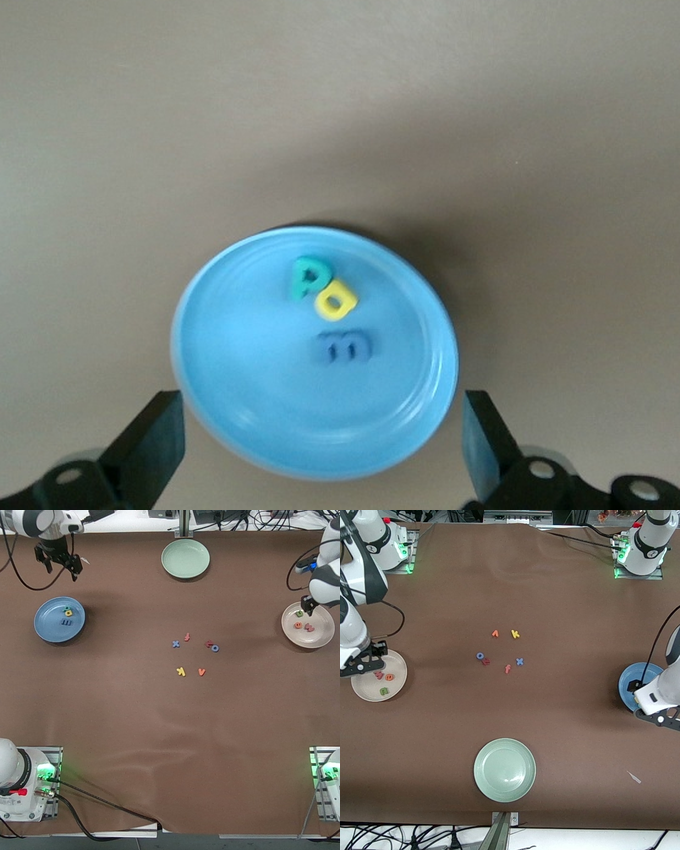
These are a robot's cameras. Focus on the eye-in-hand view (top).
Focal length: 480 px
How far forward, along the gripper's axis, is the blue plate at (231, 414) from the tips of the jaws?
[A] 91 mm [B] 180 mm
[B]

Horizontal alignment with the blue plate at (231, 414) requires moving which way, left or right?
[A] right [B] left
[B]

